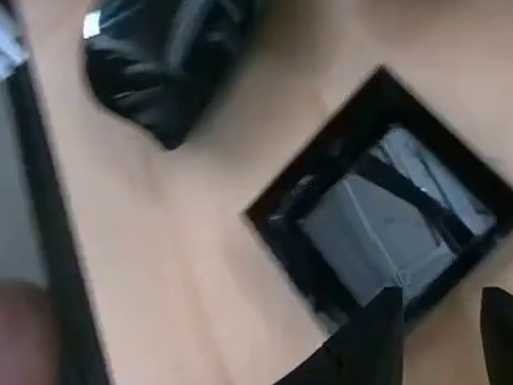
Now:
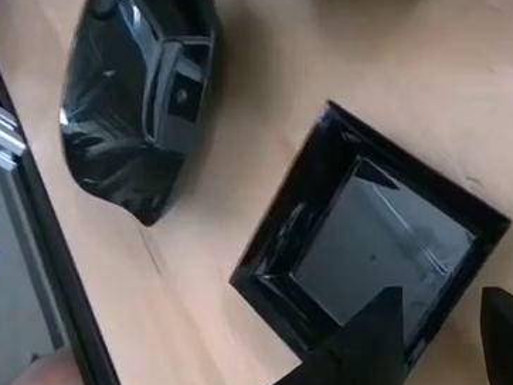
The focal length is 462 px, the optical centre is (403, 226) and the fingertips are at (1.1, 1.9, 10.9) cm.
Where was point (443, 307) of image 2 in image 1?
[449, 279]
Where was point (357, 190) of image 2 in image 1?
[384, 154]
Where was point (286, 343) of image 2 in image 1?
[285, 284]
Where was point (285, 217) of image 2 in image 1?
[308, 168]
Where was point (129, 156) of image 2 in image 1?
[157, 80]
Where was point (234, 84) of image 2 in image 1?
[270, 35]
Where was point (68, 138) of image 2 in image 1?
[94, 52]
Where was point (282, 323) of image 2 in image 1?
[288, 263]
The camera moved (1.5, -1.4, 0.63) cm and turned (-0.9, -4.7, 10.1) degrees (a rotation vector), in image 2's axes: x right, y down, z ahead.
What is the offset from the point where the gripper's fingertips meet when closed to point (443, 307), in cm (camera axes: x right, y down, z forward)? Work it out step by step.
Match in image 1: (449, 279)
Lens distortion: small
Without the rotation = (449, 279) rotated by (0.9, 4.7, -10.1) degrees = (495, 260)
Parallax in x = 495 - 443 = 52 px
Pixels from centre = 495 - 403 = 92 px
Depth = (focal length * move right - pixels from centre * move ahead) / parallax = (462 * 1.5 - 92 * 0.63) / 52 = (693 - 57.96) / 52 = 635.04 / 52 = 12.2 cm
Right of the camera = (x - centre x) * depth / focal length = (443 - 403) * 12.2 / 462 = 1.1 cm
Down from the camera = (y - centre y) * depth / focal length = (307 - 226) * 12.2 / 462 = 2.1 cm
From the fingertips = (right, down, depth) - fingertips = (1.1, 2.1, 12.2) - (1.1, 1.9, 10.9) = (0.0, 0.2, 1.3) cm
Between the fingers? maybe
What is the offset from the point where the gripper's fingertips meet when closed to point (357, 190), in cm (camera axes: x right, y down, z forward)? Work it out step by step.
Match in image 1: (384, 154)
Lens distortion: small
Without the rotation = (384, 154) rotated by (0.9, 4.7, -10.1) degrees = (409, 148)
Parallax in x = 409 - 357 = 52 px
Pixels from centre = 409 - 403 = 6 px
Depth = (focal length * move right - pixels from centre * move ahead) / parallax = (462 * 1.5 - 6 * 0.63) / 52 = (693 - 3.78) / 52 = 689.22 / 52 = 13.3 cm
Right of the camera = (x - centre x) * depth / focal length = (357 - 403) * 13.3 / 462 = -1.3 cm
Down from the camera = (y - centre y) * depth / focal length = (190 - 226) * 13.3 / 462 = -1.0 cm
From the fingertips = (right, down, depth) - fingertips = (-1.3, -1.0, 13.3) - (1.1, 1.9, 10.9) = (-2.4, -2.9, 2.4) cm
Between the fingers? no
